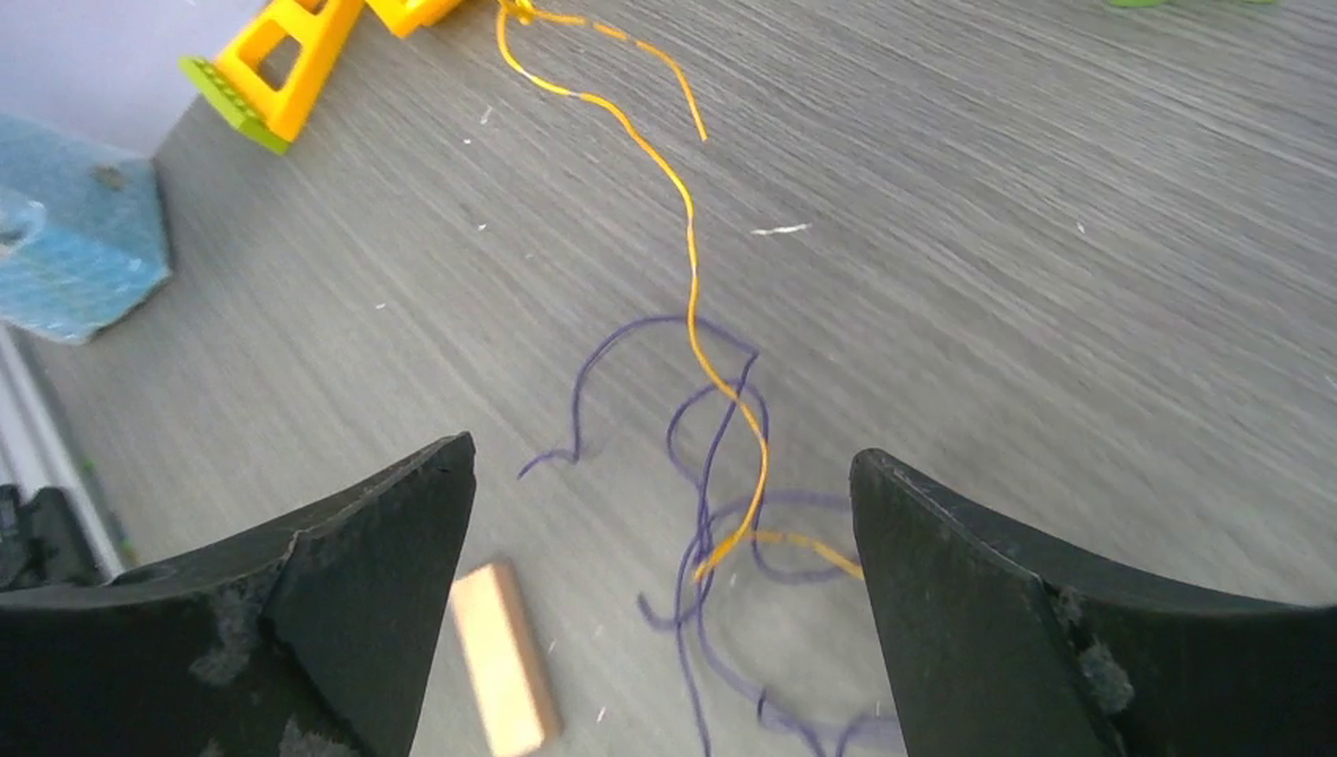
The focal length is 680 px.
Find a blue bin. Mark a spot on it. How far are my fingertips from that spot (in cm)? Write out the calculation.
Where the fingertips would meet: at (658, 458), depth: about 14.9 cm
Blue bin: at (85, 267), depth: about 41.6 cm
Forward = object depth - fingertip depth = 41.6 - 14.9 = 26.7 cm
Right of the fingertips: about -35.9 cm
Down from the fingertips: about -8.7 cm
Total distance = sqrt(forward^2 + right^2 + down^2) = sqrt(26.7^2 + (-35.9)^2 + (-8.7)^2) = 45.6 cm
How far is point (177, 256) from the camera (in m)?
0.453
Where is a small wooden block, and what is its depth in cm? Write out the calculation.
Position in the image: (508, 677)
Edges: (469, 670), (534, 651)
Size in the image = sqrt((534 - 469)^2 + (670 - 651)^2) = 68 px
Real size: about 2.9 cm
Depth = focal length * real size / size in the image = 680 * 2.9 / 68 = 29.0 cm
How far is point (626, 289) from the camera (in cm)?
31.6
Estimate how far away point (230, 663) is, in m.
0.068
